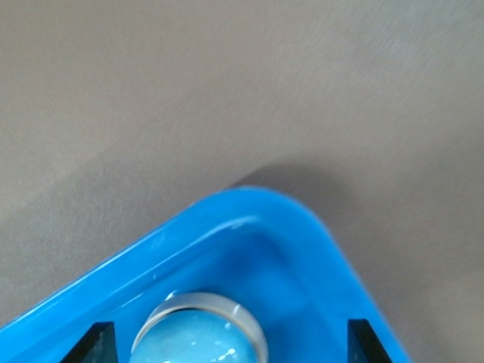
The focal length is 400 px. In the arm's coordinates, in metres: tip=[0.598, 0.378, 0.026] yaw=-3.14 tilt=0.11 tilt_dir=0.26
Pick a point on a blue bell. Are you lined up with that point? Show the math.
Blue bell: pixel (197, 359)
Where the gripper would land: (236, 310)
Error right in the picture ~ -0.014 m
Error up in the picture ~ -0.011 m
Picture right, in the arm's axes = (cos(yaw), sin(yaw)) = (cos(-3.14), sin(-3.14)) = (-1.000, -0.002)
Picture up, in the arm's axes = (-sin(yaw), cos(yaw)) = (0.002, -1.000)
Move = error right * picture right + error up * picture up = -0.014 * (-1.000, -0.002) + (-0.011) * (0.002, -1.000) = (0.014, 0.011) m
New position = tip + move = (0.598, 0.378) + (0.014, 0.011) = (0.612, 0.389) m
Length of the move = sqrt(0.014**2 + 0.011**2) = 0.018 m
Lined up (within 0.02 m)? 0.018 < 0.02, so yes
